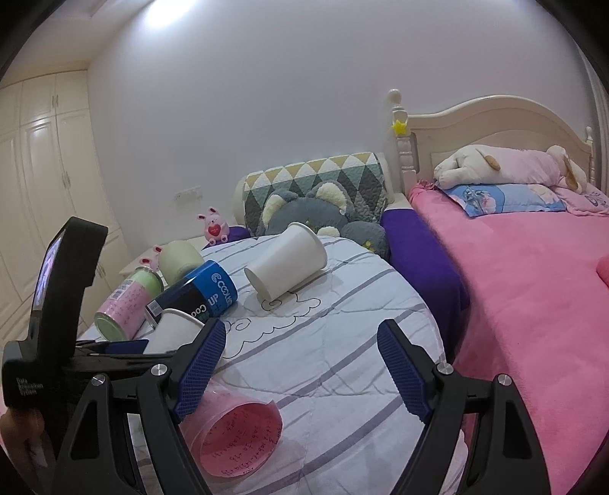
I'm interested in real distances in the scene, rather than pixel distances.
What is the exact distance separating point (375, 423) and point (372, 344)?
7.7 centimetres

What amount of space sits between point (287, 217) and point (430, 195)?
659 millimetres

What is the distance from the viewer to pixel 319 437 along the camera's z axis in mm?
127

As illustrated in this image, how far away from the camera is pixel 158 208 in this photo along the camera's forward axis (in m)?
1.482

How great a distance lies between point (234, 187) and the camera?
1.289m

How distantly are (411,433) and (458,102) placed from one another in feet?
4.409

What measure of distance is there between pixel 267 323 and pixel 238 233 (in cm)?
86.3

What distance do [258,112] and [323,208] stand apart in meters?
0.661

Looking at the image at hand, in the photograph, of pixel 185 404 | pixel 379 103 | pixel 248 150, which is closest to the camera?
pixel 185 404

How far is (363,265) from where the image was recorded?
12.34 inches

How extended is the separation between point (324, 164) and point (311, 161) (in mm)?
80

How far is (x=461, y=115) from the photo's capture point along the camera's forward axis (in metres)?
0.785

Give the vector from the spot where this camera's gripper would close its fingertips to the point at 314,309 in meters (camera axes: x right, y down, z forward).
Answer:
(0.015, 0.017, 0.129)

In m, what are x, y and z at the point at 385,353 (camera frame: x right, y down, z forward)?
(0.042, 0.046, 0.104)

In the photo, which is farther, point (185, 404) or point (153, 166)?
point (153, 166)

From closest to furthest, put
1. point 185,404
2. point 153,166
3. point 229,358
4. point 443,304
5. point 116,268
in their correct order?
point 185,404 → point 229,358 → point 443,304 → point 153,166 → point 116,268

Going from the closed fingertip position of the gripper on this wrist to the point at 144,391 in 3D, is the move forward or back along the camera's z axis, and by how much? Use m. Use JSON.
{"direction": "back", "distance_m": 0.072}

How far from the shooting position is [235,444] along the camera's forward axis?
0.130 meters

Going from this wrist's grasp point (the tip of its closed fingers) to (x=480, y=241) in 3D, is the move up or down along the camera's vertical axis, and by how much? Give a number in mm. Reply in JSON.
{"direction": "up", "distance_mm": 92}

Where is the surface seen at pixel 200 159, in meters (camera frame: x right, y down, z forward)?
(-0.602, -0.613, 1.234)

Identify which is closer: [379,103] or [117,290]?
[117,290]

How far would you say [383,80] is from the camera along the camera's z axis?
2.721 feet

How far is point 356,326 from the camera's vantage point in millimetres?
218

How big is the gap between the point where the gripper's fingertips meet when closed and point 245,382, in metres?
0.104

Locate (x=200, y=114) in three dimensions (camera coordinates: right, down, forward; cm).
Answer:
(-57.9, -85.4, 108.1)

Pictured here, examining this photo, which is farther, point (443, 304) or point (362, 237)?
point (362, 237)

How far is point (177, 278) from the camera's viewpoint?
0.308 metres
